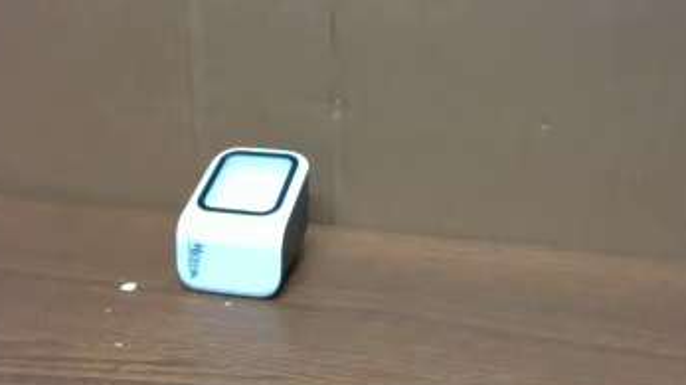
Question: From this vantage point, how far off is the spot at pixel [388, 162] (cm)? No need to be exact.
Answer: About 63 cm.

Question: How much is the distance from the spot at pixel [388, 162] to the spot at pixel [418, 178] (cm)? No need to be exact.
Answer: About 3 cm.

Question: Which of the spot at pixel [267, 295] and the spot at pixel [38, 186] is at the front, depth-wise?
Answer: The spot at pixel [267, 295].

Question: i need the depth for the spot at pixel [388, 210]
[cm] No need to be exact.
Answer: About 65 cm.

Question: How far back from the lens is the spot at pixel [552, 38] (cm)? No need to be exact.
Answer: About 56 cm.

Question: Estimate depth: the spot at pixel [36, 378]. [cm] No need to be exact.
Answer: About 41 cm.

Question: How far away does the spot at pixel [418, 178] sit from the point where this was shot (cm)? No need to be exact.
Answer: About 63 cm.

